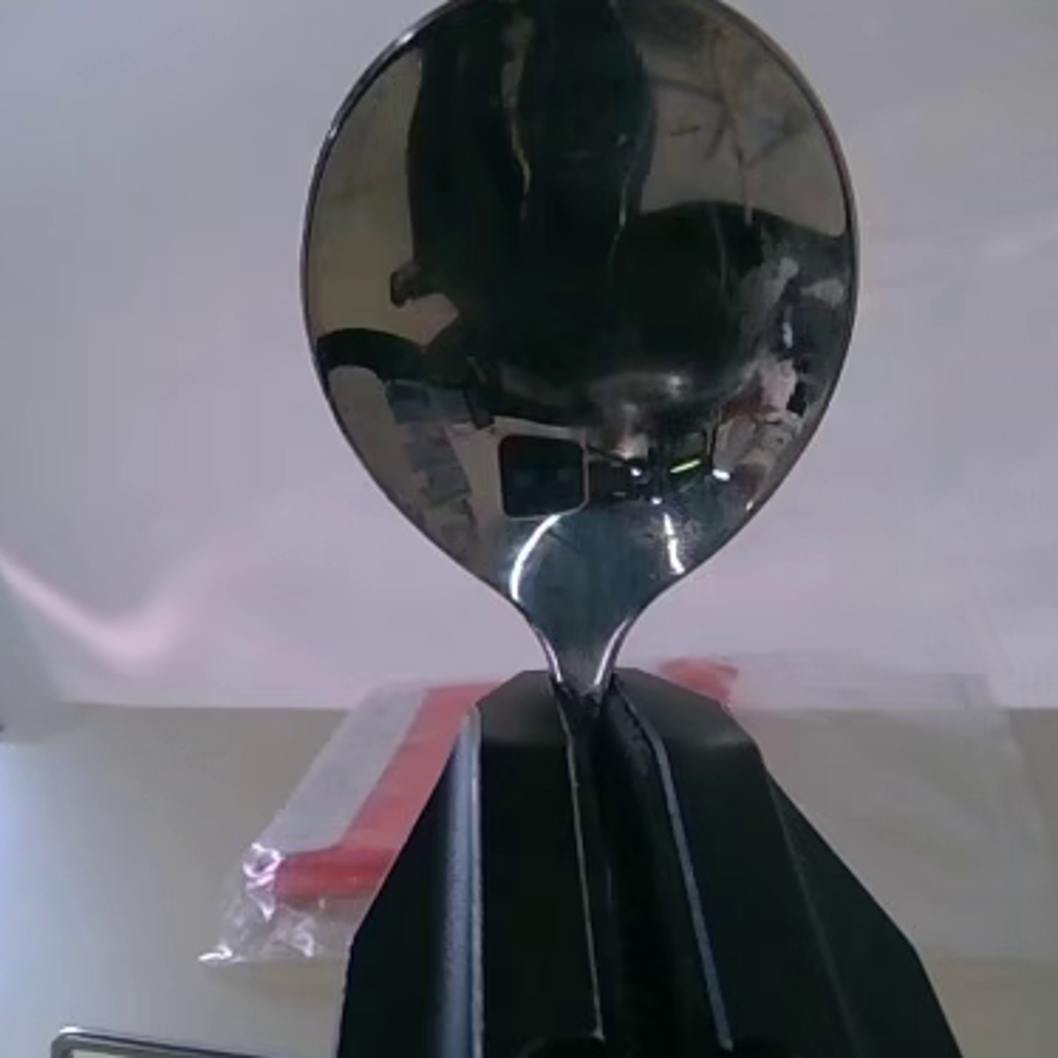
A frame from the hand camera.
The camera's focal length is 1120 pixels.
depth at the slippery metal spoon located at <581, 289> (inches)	3.8
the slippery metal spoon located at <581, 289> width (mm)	50
